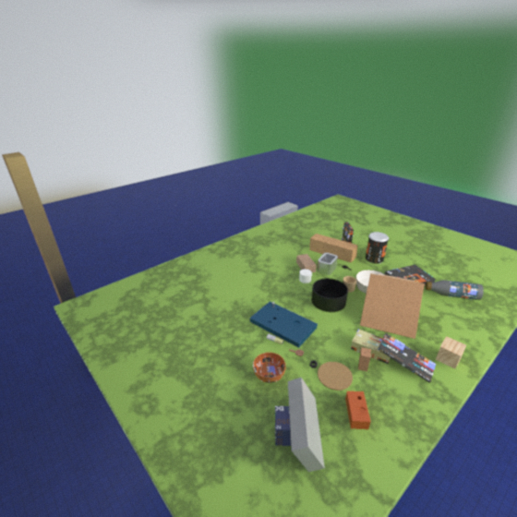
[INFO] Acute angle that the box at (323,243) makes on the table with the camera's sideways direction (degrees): 35
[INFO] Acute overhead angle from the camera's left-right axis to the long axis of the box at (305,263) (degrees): 74
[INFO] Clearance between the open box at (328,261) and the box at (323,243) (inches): 2
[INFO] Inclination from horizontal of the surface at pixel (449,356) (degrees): 89
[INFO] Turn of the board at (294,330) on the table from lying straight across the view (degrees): 38
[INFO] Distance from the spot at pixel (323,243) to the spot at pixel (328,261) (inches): 4
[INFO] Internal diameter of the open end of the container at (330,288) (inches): 5
